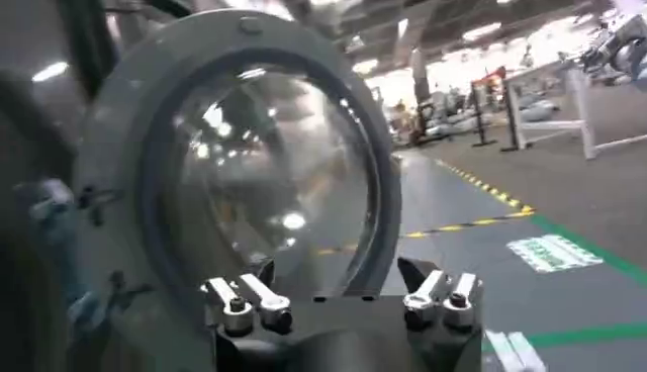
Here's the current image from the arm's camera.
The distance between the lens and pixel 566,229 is 1.38 m.
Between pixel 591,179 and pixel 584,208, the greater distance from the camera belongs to pixel 591,179.
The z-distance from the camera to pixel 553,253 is 1.22 m.
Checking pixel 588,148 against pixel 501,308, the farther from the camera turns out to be pixel 588,148.
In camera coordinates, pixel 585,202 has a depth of 1.63 m.
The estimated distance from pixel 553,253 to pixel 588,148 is 1.67 m.
